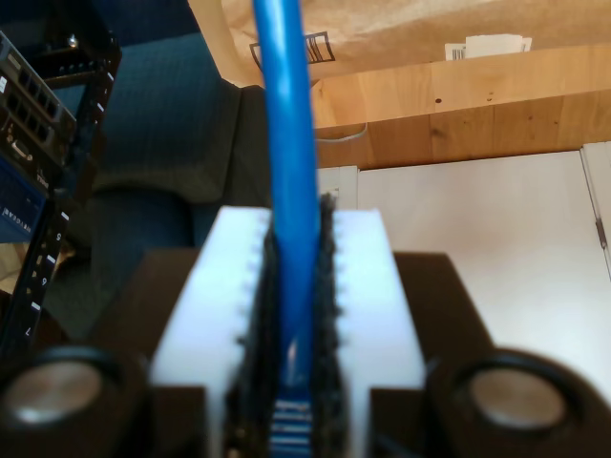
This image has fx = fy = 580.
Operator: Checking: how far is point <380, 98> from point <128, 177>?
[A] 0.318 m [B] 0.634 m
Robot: [B]
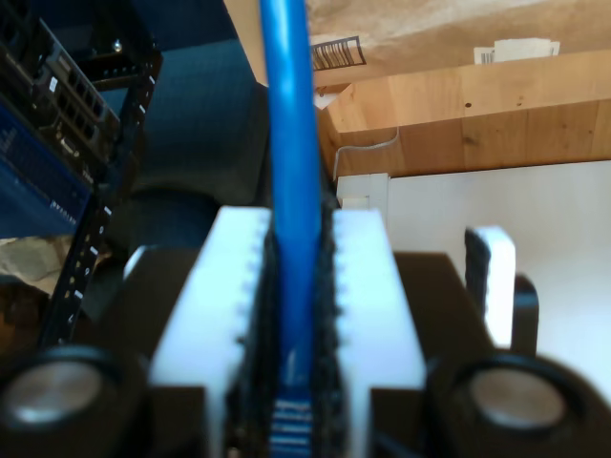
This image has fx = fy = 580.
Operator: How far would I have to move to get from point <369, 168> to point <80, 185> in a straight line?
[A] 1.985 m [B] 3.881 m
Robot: [A]
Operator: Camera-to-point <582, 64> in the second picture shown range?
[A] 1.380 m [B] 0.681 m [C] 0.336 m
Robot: [B]
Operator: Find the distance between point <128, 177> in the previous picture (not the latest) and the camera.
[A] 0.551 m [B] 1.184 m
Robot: [B]
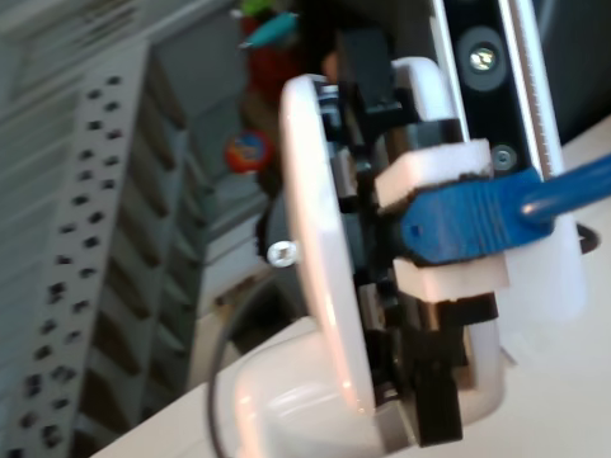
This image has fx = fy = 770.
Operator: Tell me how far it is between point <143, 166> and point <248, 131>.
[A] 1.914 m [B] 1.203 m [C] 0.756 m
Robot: [C]
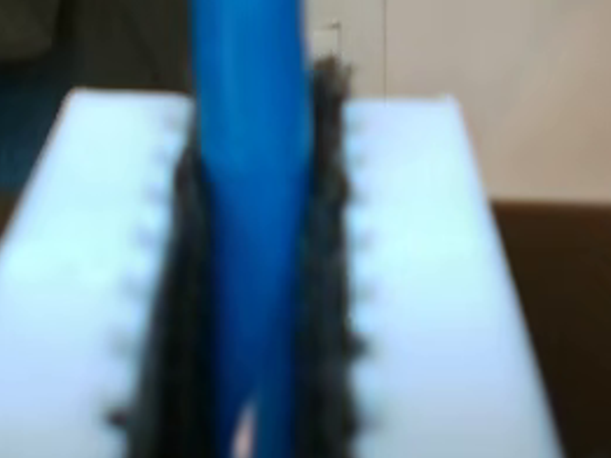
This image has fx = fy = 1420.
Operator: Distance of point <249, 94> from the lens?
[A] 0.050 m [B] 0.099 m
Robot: [B]
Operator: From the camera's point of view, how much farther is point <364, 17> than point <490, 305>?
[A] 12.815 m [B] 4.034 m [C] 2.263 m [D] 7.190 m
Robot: [C]
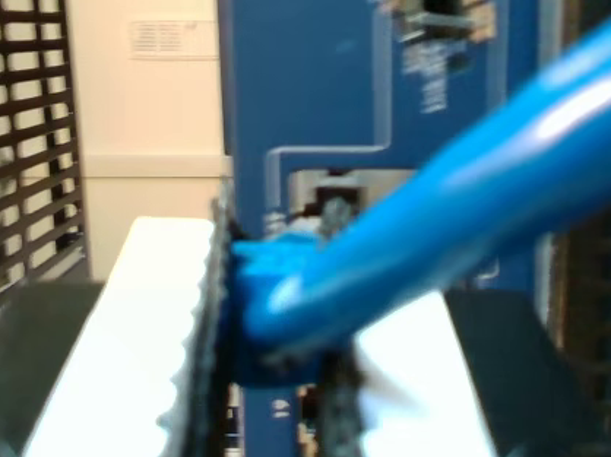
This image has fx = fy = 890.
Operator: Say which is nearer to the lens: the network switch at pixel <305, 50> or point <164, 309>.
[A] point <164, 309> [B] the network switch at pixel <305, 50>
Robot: [A]
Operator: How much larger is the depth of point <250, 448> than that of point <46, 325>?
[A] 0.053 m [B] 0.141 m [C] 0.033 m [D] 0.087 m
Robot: [A]
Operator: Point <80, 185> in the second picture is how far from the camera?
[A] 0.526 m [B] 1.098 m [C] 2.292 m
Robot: [A]
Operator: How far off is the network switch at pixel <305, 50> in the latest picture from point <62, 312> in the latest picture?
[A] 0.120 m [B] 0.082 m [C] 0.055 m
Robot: [C]
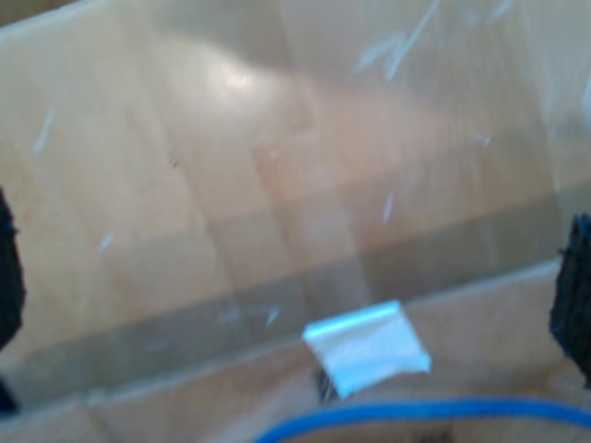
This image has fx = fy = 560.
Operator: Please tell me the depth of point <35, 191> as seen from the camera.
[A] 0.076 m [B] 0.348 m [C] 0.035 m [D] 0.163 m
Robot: [B]
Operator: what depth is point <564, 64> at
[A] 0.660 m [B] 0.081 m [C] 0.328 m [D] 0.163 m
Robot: [C]
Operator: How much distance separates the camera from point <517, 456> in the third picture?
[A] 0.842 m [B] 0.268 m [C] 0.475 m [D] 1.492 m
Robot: [D]
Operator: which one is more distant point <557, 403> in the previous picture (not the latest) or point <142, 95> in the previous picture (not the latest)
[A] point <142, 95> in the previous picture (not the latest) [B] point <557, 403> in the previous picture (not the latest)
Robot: [A]
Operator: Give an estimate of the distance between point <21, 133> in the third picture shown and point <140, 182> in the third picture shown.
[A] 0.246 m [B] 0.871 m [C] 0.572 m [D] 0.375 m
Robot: [C]
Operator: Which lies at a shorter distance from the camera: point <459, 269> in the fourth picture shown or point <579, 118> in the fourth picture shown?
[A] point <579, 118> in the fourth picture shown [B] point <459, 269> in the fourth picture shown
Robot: [B]
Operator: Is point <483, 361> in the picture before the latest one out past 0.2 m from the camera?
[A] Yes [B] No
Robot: [B]
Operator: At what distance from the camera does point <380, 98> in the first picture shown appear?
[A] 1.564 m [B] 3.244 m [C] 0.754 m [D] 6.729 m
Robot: [C]
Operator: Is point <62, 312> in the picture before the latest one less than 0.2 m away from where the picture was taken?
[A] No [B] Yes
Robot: [B]
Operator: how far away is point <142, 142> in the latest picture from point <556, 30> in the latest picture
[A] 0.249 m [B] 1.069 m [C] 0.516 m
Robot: [A]
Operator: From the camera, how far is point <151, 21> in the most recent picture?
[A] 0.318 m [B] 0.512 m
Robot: [A]
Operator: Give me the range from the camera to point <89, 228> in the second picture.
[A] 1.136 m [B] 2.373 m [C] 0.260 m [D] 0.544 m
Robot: [D]
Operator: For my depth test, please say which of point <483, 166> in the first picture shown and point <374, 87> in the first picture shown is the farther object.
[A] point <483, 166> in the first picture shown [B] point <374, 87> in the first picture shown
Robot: [A]
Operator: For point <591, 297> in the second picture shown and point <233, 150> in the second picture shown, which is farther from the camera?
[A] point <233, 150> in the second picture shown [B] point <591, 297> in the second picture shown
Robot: [B]
